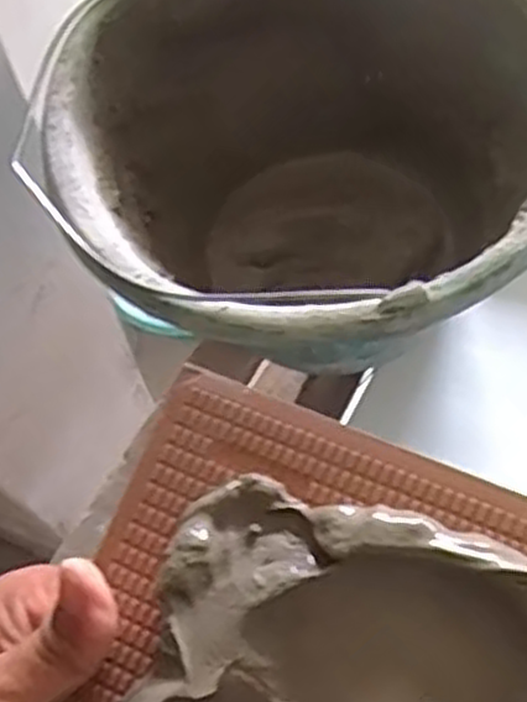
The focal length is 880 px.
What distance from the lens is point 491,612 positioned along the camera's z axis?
0.244 meters

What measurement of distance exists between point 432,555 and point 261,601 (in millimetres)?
53

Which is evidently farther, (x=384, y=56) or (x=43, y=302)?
(x=43, y=302)

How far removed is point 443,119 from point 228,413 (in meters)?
0.327

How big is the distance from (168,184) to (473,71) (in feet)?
0.657

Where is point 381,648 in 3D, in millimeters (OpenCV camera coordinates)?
(34, 86, 253)

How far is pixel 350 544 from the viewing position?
0.839 ft

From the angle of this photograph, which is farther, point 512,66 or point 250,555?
point 512,66

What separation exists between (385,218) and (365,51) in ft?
0.359

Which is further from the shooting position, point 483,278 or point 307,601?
point 483,278

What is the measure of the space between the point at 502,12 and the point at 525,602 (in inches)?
13.85

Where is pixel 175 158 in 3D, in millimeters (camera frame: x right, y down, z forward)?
(-55, -120, 552)

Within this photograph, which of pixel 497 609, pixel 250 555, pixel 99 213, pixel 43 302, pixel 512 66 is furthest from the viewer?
pixel 43 302

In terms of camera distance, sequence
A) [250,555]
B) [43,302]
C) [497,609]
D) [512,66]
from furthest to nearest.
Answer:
1. [43,302]
2. [512,66]
3. [250,555]
4. [497,609]

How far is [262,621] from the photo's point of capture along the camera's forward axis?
0.855 ft

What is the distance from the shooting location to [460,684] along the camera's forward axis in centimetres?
24.5

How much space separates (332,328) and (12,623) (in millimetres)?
177

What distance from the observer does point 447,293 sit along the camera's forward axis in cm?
38.8

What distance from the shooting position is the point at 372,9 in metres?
0.524

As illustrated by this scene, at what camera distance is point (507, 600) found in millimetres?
242

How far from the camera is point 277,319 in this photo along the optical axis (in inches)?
15.40

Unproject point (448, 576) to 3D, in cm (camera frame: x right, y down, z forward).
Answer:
(5.3, 6.4, 24.8)

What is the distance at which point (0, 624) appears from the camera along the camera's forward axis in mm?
290
